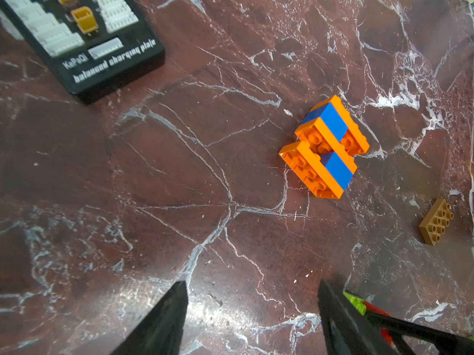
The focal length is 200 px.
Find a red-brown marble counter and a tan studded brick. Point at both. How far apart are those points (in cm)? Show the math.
Red-brown marble counter: pixel (152, 198), depth ≈ 15.3 cm
Tan studded brick: pixel (435, 221), depth ≈ 28.5 cm
Gap in the image plane ≈ 34.2 cm
Depth gap = 28.5 − 15.3 = 13.2 cm
Straight-line distance = √(gap in the image plane² + depth gap²) = √(34.2² + 13.2²) = 36.7 cm
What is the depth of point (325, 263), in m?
0.217
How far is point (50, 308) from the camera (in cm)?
12.7
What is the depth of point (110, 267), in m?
0.141
